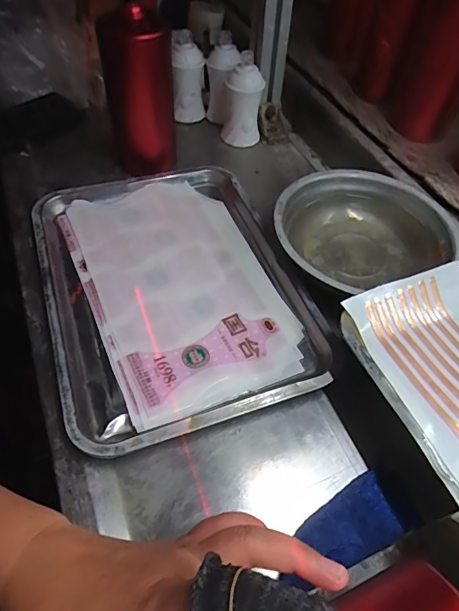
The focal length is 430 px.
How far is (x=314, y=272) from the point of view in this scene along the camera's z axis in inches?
16.74

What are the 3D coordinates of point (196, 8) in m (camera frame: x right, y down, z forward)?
(-0.066, -0.588, 0.846)

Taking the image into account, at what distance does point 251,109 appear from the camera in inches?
24.06

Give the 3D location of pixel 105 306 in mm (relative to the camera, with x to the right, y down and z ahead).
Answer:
(-131, 1, 447)

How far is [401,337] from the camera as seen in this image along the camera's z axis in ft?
1.230

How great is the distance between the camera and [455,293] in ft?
1.363

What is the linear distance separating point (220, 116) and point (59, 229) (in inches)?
12.65

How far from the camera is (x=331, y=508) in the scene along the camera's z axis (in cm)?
33.9

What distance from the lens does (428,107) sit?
0.595 meters

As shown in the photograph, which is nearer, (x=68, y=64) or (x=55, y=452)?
(x=55, y=452)

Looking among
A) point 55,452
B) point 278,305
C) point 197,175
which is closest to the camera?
point 55,452

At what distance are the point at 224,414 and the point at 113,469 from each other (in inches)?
3.94

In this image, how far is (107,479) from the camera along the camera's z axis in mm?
337

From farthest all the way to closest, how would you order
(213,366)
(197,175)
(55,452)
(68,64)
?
(68,64)
(197,175)
(213,366)
(55,452)

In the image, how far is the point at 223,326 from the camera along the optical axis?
0.435m

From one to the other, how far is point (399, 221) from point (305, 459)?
0.310m

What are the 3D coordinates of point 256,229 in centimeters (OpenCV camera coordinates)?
(3.3, -9.3, 51.7)

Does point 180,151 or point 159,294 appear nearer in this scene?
point 159,294

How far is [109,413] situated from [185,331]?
108 millimetres

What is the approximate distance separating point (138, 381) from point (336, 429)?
0.185 m

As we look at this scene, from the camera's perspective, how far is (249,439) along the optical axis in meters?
0.372

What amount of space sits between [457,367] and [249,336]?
0.617ft

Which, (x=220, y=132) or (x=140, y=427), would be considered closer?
(x=140, y=427)
